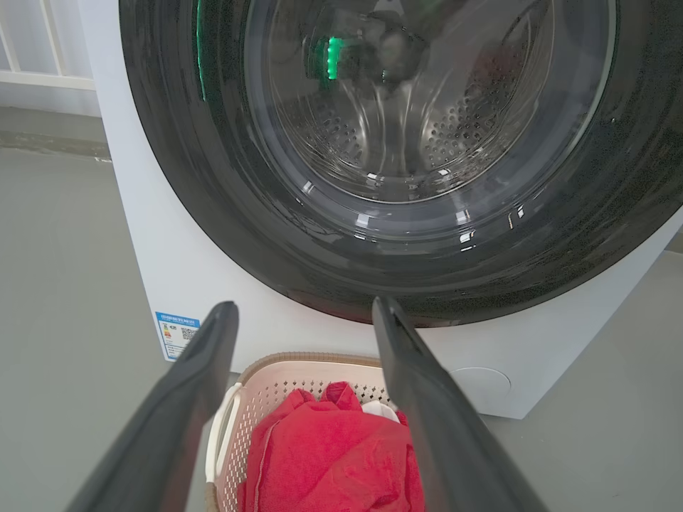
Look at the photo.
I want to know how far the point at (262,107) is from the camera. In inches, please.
approx. 12.0 inches
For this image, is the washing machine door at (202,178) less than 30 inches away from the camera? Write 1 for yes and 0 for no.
1
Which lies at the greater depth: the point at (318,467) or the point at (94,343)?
the point at (94,343)
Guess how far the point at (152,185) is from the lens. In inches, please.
approx. 13.3 inches
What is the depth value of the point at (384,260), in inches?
approx. 13.9 inches
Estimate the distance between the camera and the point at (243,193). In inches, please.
approx. 12.6 inches
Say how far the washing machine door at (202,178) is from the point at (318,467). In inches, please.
approx. 12.4 inches
